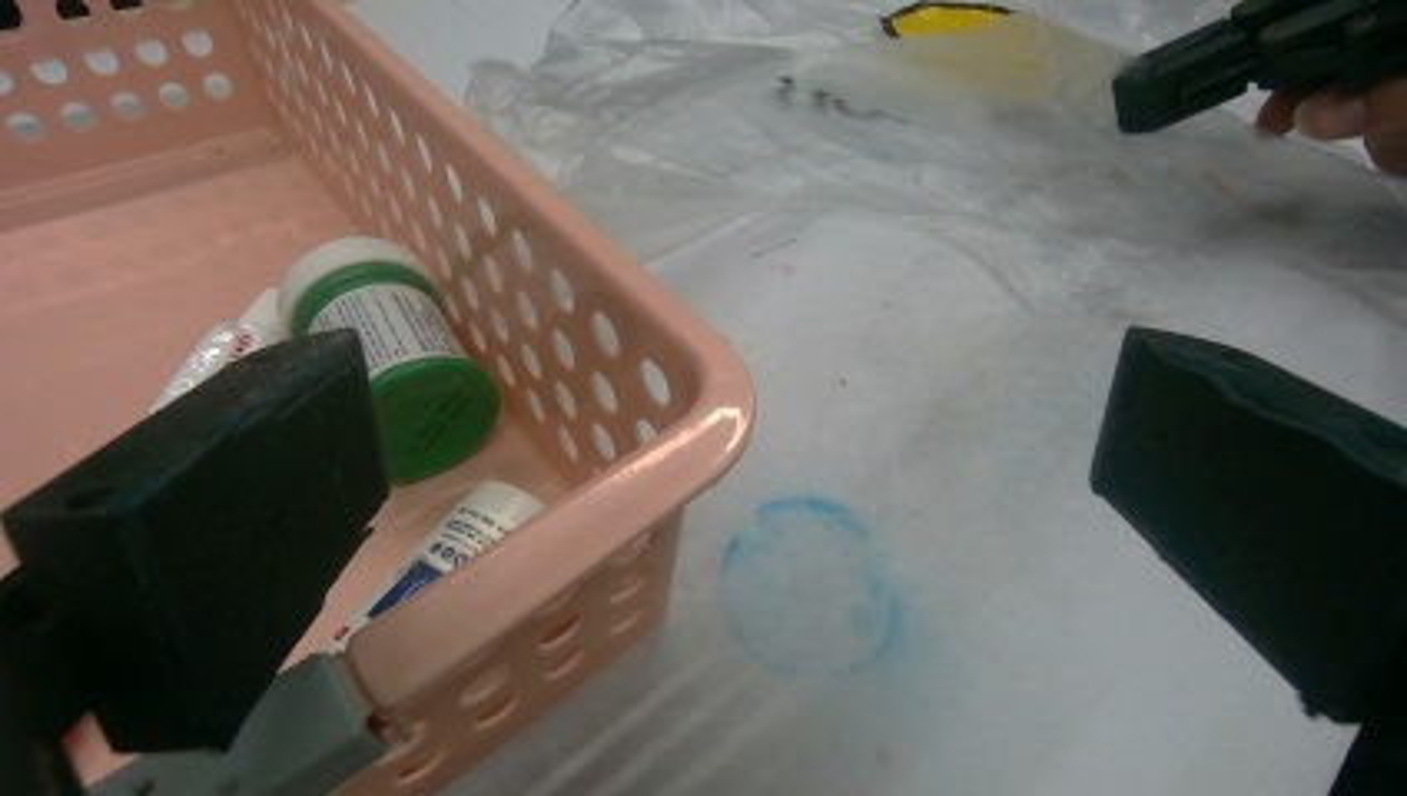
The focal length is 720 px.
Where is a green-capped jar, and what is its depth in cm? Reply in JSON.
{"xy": [399, 356], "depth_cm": 16.5}
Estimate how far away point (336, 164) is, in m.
0.24
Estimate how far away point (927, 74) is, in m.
0.36
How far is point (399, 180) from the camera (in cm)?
19.2
